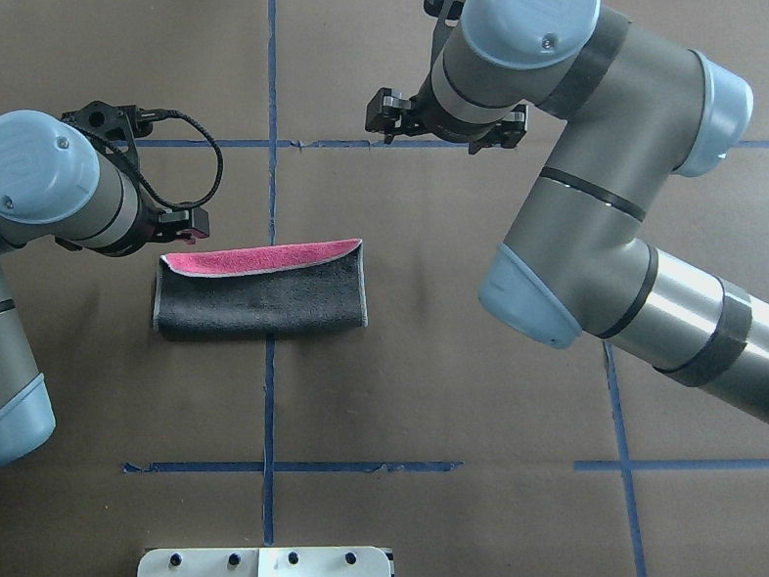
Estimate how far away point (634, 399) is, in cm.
78.7
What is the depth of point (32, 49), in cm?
94.2
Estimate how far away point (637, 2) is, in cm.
98.1
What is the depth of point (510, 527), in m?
0.74
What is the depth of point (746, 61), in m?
0.95
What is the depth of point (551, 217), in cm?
46.1
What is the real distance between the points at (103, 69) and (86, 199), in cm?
49.3
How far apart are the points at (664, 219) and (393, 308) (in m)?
0.37
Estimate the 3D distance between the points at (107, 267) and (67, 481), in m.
0.24
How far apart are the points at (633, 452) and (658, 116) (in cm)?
48.2
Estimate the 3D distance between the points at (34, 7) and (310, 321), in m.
0.60
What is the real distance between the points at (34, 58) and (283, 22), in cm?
34.7
